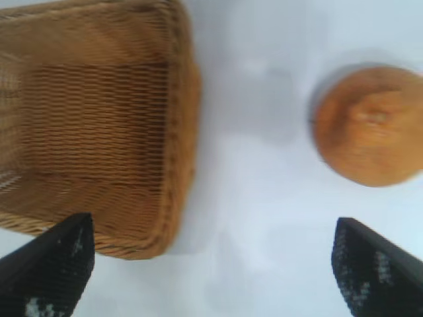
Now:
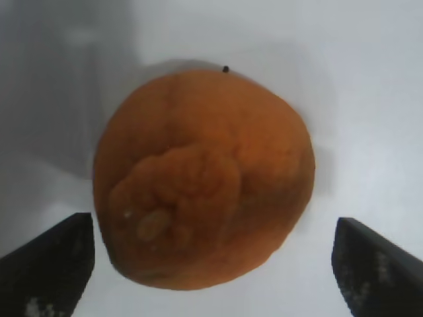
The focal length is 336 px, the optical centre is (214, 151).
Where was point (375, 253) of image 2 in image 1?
on the gripper
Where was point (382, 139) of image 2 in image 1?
out of view
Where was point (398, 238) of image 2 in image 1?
out of view
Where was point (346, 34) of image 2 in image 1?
out of view
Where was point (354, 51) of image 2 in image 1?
out of view
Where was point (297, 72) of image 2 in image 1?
out of view
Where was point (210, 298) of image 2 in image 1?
[354, 212]
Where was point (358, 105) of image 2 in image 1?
out of view
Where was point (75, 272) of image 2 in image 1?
on the gripper
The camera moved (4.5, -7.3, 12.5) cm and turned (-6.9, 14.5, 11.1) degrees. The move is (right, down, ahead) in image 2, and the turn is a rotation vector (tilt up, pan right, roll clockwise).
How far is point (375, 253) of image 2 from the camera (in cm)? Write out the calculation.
Match in image 1: it moves with the camera, so can't triangulate
Depth by eye ≈ 9.5 cm
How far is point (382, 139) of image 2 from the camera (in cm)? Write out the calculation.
Match in image 1: out of view, so can't triangulate
Depth by eye ≈ 14.5 cm
